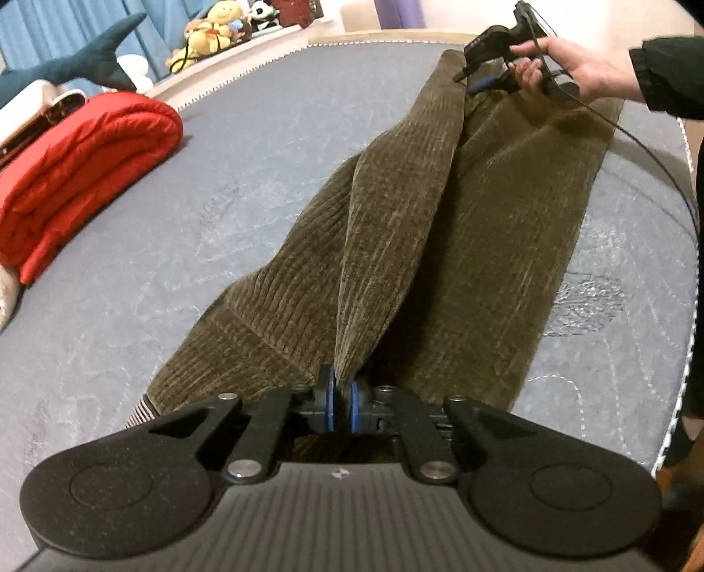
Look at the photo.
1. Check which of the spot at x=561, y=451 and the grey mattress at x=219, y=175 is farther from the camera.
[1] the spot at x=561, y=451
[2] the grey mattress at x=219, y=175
2
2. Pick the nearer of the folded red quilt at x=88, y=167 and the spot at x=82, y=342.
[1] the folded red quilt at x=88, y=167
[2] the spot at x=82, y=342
2
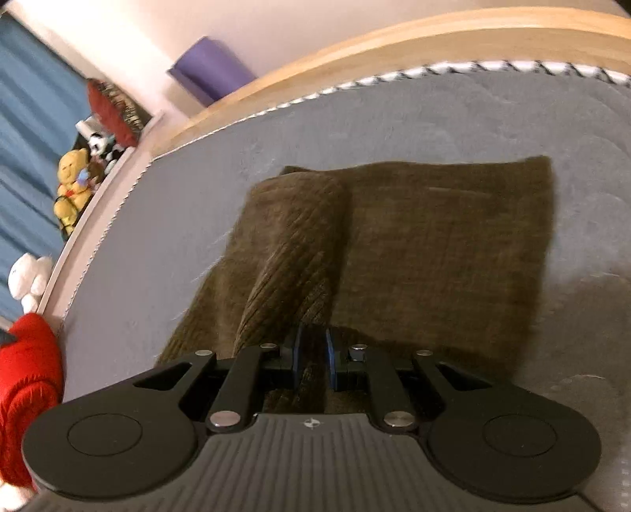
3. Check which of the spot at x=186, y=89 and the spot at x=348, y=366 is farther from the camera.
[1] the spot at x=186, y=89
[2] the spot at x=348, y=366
1
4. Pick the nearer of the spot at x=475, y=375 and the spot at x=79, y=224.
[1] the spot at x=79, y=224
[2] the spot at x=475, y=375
2
